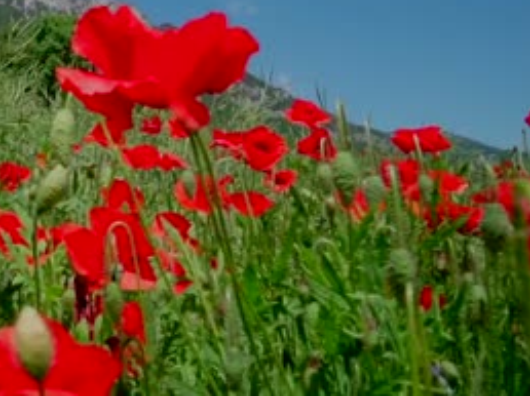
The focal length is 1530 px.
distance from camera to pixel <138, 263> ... 56 cm
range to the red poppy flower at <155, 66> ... 52 cm
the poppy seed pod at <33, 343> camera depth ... 48 cm
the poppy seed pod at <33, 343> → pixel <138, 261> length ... 9 cm
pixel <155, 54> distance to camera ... 52 cm
